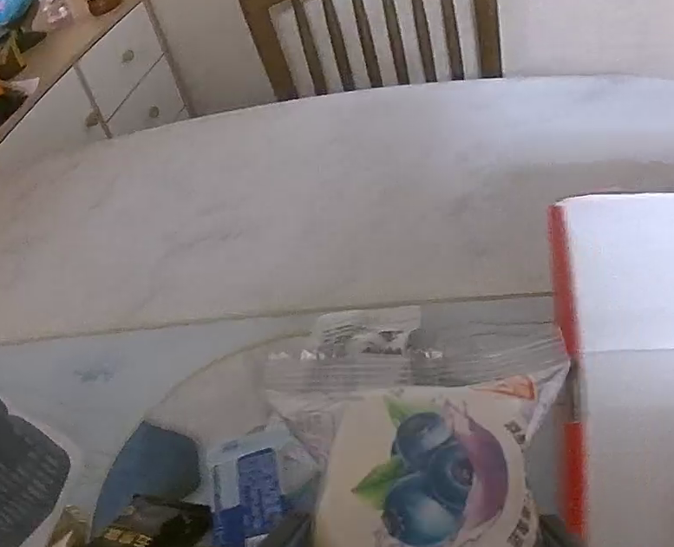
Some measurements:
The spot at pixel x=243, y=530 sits 28.1 cm from the camera.
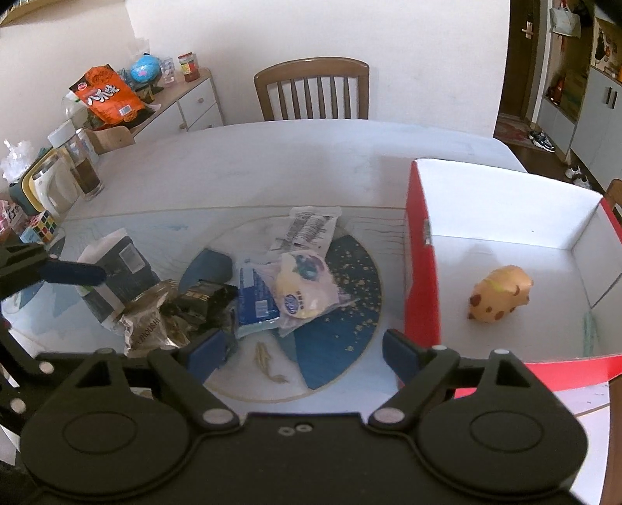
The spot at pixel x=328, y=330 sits 28.1 cm from the camera.
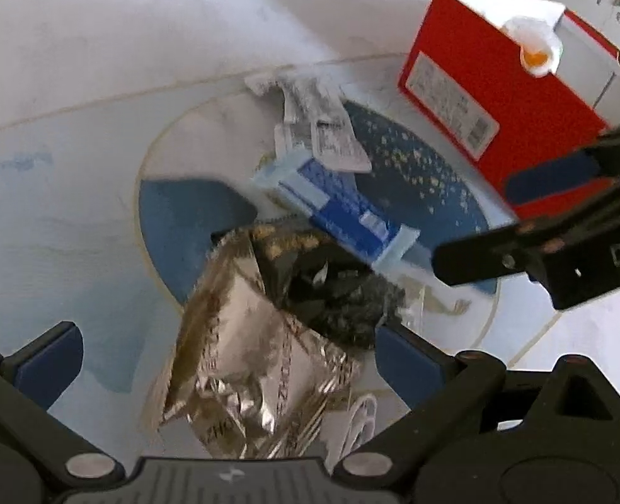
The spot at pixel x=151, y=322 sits 21.8 cm from the camera.
